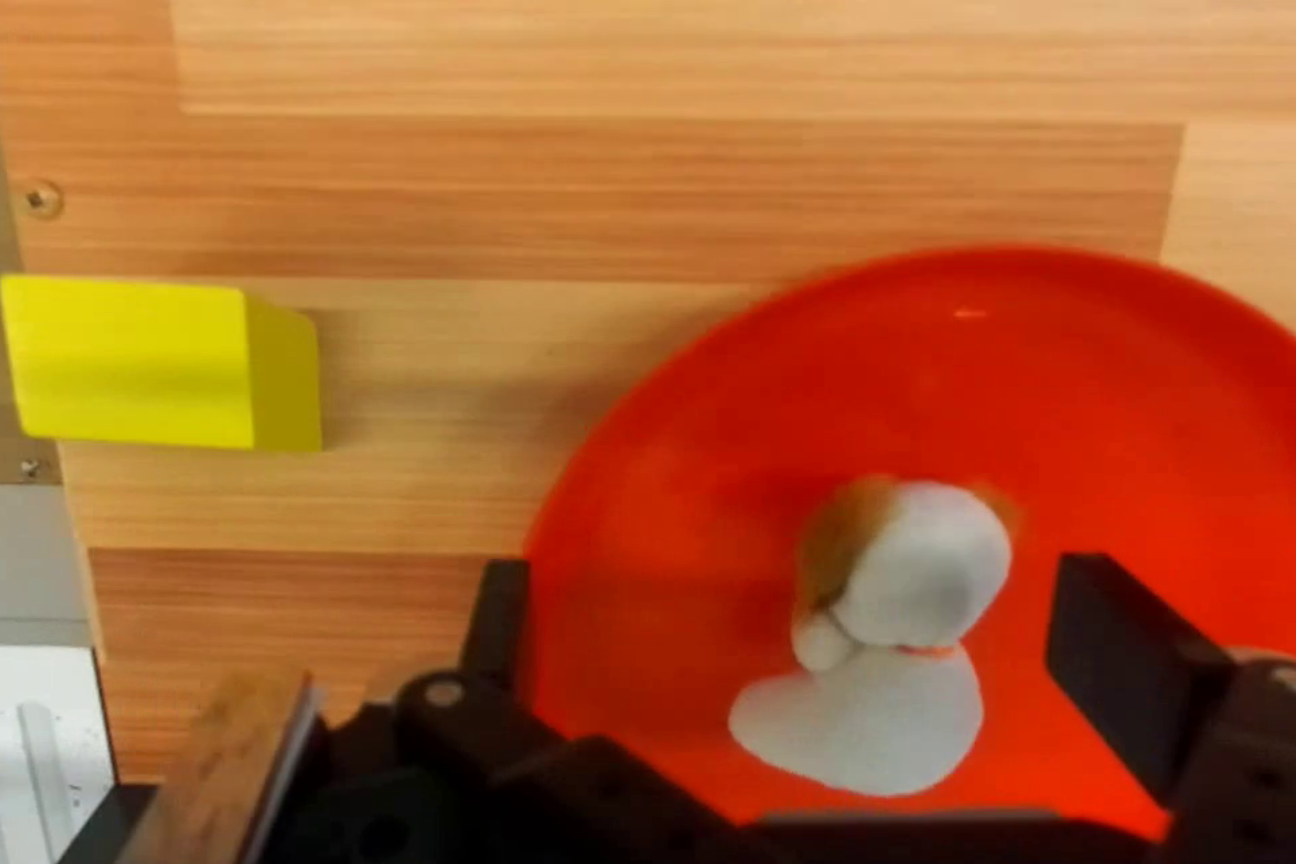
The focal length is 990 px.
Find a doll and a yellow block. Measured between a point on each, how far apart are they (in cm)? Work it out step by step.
Doll: at (887, 671), depth ~ 19.6 cm
Yellow block: at (153, 364), depth ~ 18.1 cm
Difference across the image ~ 15.1 cm
Depth difference = 19.6 - 18.1 = 1.5 cm
Total distance = sqrt(difference across the image**2 + depth difference**2) = sqrt(15.1**2 + 1.5**2) = 15.2 cm
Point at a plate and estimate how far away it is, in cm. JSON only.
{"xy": [1183, 429], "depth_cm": 20.5}
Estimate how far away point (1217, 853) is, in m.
0.078
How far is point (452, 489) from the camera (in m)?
0.222
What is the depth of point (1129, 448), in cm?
20.9
